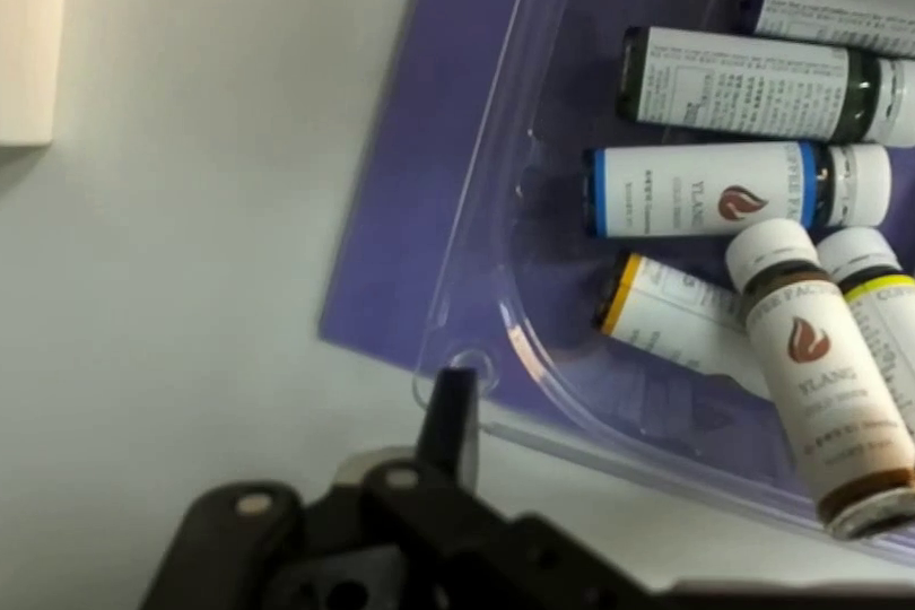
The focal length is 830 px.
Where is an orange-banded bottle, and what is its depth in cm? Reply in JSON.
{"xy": [668, 313], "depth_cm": 21.9}
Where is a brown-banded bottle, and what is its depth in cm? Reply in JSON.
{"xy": [827, 388], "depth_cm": 18.0}
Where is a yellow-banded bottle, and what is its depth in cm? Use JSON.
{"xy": [902, 336], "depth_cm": 19.5}
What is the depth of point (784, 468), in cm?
24.4
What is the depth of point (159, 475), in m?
0.27
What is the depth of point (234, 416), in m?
0.26
